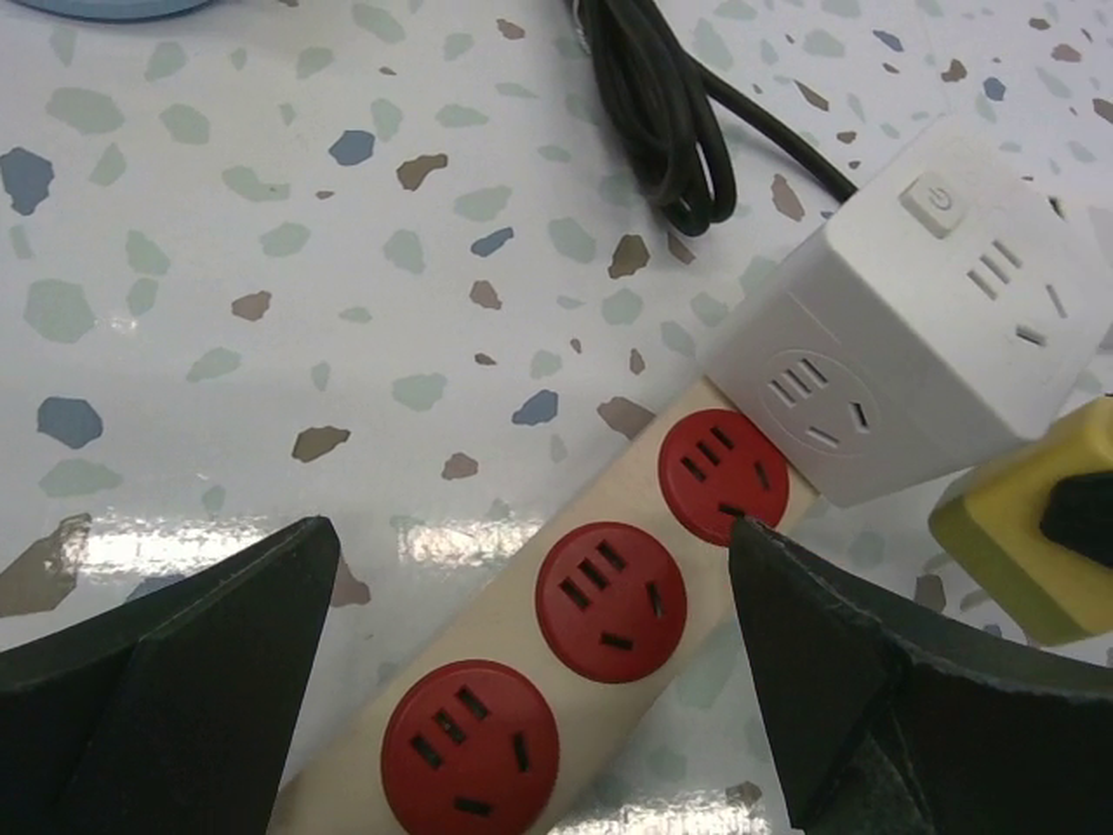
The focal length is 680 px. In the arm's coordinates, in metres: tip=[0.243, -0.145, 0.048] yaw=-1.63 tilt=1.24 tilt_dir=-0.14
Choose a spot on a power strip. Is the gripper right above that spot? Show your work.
Power strip: pixel (338, 799)
Where the gripper would land: (521, 545)
Error right in the picture ≈ -0.035 m
Error up in the picture ≈ -0.051 m
Picture right, in the arm's axes = (cos(yaw), sin(yaw)) = (cos(-1.63), sin(-1.63)) = (-0.059, -0.998)
Picture up, in the arm's axes = (-sin(yaw), cos(yaw)) = (0.998, -0.059)
Move = error right × picture right + error up × picture up = -0.035 × (-0.059, -0.998) + (-0.051) × (0.998, -0.059) = (-0.049, 0.038) m
New position = tip + move = (0.243, -0.145) + (-0.049, 0.038) = (0.194, -0.107) m
Length of the move = √((-0.049)² + 0.038²) = 0.062 m
Lined up (within 0.02 m)? 0.062 ≥ 0.02, so no
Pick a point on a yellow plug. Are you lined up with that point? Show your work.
Yellow plug: pixel (1056, 592)
Where the gripper would land: (521, 545)
Error right in the picture ≈ 0.116 m
Error up in the picture ≈ -0.012 m
Picture right, in the arm's axes = (cos(yaw), sin(yaw)) = (cos(-1.63), sin(-1.63)) = (-0.059, -0.998)
Picture up, in the arm's axes = (-sin(yaw), cos(yaw)) = (0.998, -0.059)
Move = error right × picture right + error up × picture up = 0.116 × (-0.059, -0.998) + (-0.012) × (0.998, -0.059) = (-0.019, -0.115) m
New position = tip + move = (0.243, -0.145) + (-0.019, -0.115) = (0.224, -0.260) m
Length of the move = √((-0.019)² + (-0.115)²) = 0.117 m
Lined up (within 0.02 m)? 0.117 ≥ 0.02, so no
